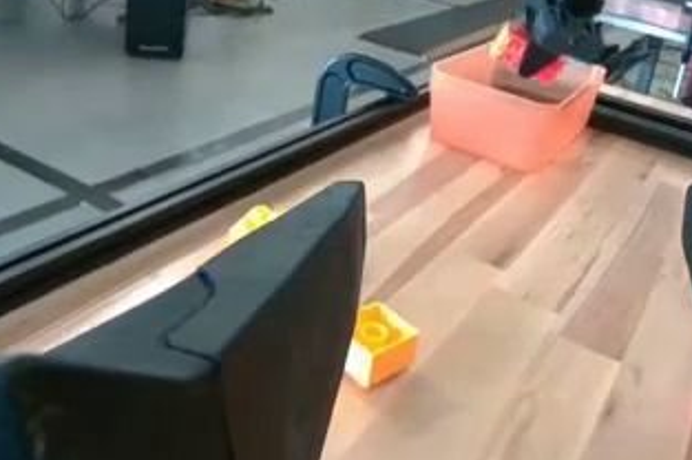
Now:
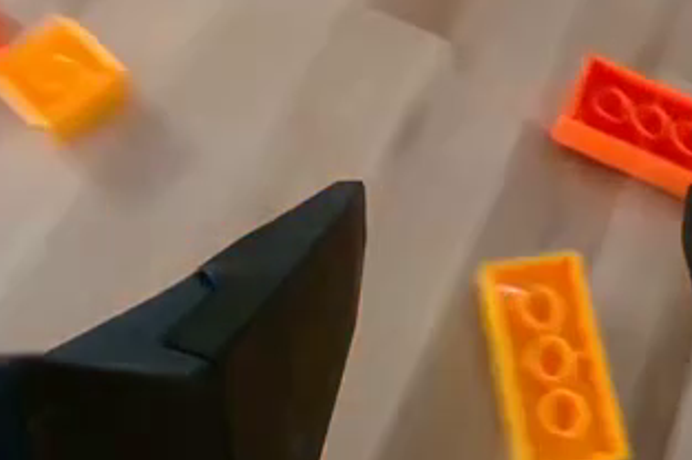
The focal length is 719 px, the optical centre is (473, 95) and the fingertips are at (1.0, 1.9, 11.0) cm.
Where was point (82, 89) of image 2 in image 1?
[388, 343]
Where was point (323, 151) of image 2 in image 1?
[552, 416]
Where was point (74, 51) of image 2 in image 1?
[386, 321]
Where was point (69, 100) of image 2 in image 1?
[381, 347]
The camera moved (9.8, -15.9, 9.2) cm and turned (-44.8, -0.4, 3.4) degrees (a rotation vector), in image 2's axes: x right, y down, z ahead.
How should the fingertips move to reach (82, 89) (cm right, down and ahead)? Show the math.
In image 1: (388, 343)
Lens distortion: small
With the camera's turn undone = (388, 343) rotated by (44.8, 0.4, -3.4) degrees = (387, -247)
Shift in y = -247 - 89 = -336 px
Pixels from centre = -247 - 95 = -342 px
Depth = (focal length * move down - pixels from centre * move ahead) / shift = (719 * (-15.9) - (-342) * 9.2) / (-336) = (-11432.1 - (-3146.4)) / (-336) = -8285.7 / (-336) = 24.7 cm
Right of the camera = (x - centre x) * depth / focal length = (82 - 473) * 24.7 / 719 = -13.4 cm
Down from the camera = (y - centre y) * depth / focal length = (89 - 95) * 24.7 / 719 = -0.2 cm
From the fingertips = (right, down, depth) - fingertips = (-13.4, -0.2, 24.7) - (1.0, 1.9, 11.0) = (-14.4, -2.1, 13.7) cm
Between the fingers? no
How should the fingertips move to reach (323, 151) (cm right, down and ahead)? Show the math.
In image 1: (552, 416)
Lens distortion: small
With the camera's turn undone = (552, 416) rotated by (44.8, 0.4, -3.4) degrees = (557, -182)
Shift in y = -182 - 151 = -333 px
Pixels from centre = -182 - 95 = -277 px
Depth = (focal length * move down - pixels from centre * move ahead) / shift = (719 * (-15.9) - (-277) * 9.2) / (-333) = (-11432.1 - (-2548.4)) / (-333) = -8883.7 / (-333) = 26.7 cm
Right of the camera = (x - centre x) * depth / focal length = (323 - 473) * 26.7 / 719 = -5.6 cm
Down from the camera = (y - centre y) * depth / focal length = (151 - 95) * 26.7 / 719 = 2.1 cm
From the fingertips = (right, down, depth) - fingertips = (-5.6, 2.1, 26.7) - (1.0, 1.9, 11.0) = (-6.6, 0.2, 15.7) cm
Between the fingers? no
